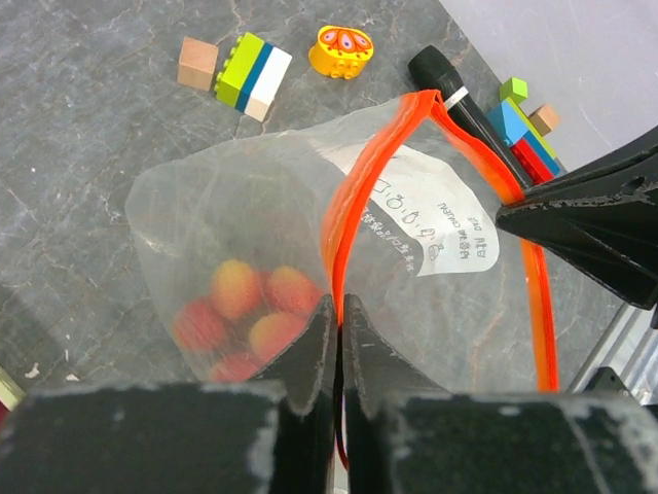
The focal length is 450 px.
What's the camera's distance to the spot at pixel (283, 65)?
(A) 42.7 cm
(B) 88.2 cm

(A)

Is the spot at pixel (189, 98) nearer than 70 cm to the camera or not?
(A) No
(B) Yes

(B)

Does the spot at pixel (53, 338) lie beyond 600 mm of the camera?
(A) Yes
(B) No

(B)

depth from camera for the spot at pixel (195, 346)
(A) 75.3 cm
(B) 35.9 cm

(B)

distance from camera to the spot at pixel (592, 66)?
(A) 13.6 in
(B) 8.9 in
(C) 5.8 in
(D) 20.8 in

(D)

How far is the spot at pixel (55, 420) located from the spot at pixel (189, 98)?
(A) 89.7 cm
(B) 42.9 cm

(B)

